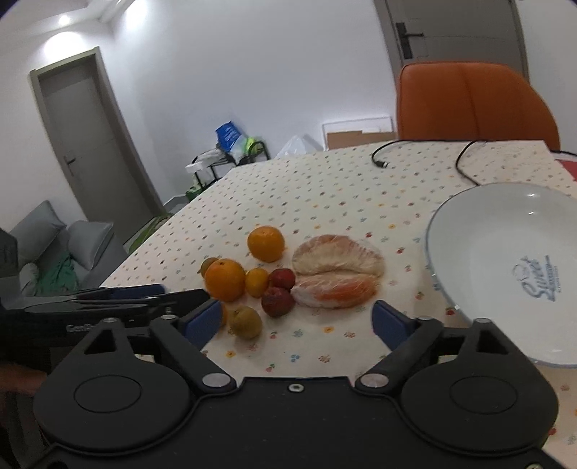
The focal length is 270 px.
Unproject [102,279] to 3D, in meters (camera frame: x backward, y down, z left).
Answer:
(-1.298, 0.244, 1.160)

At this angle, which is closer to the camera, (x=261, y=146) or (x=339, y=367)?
(x=339, y=367)

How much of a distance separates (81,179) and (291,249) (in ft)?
8.540

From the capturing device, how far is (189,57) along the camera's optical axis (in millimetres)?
1665

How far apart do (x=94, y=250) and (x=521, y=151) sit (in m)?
1.872

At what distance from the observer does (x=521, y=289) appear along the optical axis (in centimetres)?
15.6

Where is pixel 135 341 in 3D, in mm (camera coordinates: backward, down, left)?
(-73, 34, 54)

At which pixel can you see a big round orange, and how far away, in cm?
(225, 279), 23.9 cm

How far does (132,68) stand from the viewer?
187.2 centimetres

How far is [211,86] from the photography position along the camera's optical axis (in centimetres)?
178.8

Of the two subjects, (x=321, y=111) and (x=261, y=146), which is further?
(x=261, y=146)

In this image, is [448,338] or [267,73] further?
[267,73]

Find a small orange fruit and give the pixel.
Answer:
(224, 315)

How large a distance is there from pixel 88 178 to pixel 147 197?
723 millimetres

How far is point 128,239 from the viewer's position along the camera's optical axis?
240.2 cm

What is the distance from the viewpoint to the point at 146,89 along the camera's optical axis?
78.16 inches

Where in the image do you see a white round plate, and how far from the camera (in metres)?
(505,267), 0.178 metres

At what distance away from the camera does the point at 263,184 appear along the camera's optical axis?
48.2cm

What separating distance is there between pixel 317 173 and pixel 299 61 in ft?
4.725

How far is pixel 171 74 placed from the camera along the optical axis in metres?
1.820
